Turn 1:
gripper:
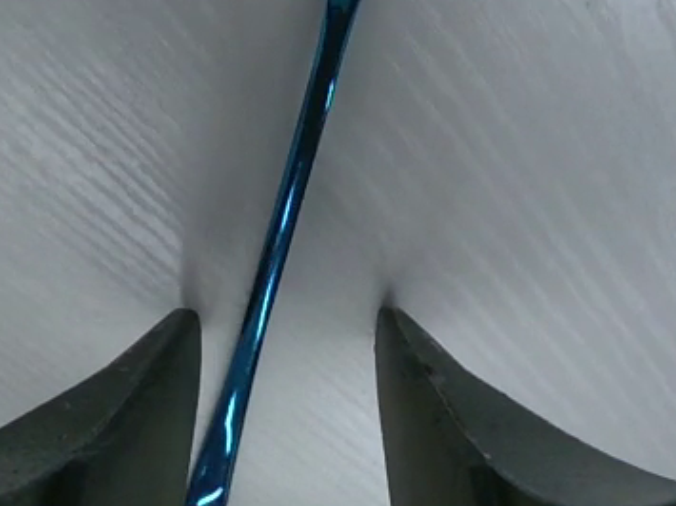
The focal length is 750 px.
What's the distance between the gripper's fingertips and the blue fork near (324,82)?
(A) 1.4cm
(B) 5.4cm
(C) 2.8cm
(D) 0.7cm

(B) 5.4cm

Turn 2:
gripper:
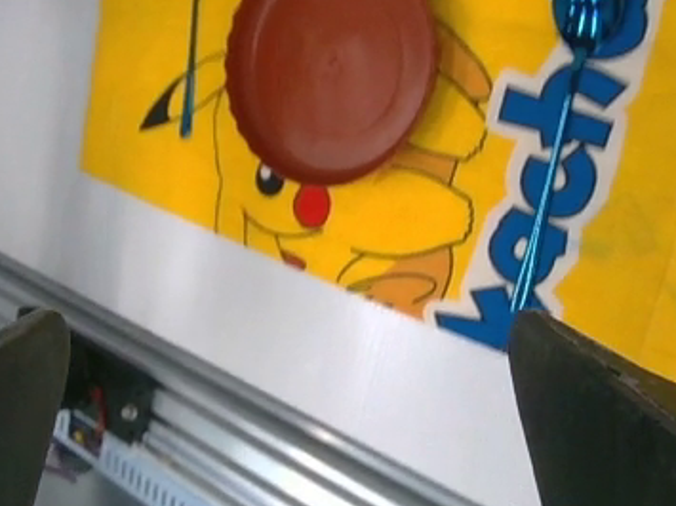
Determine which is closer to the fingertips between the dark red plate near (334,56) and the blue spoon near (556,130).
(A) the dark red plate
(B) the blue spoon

(B) the blue spoon

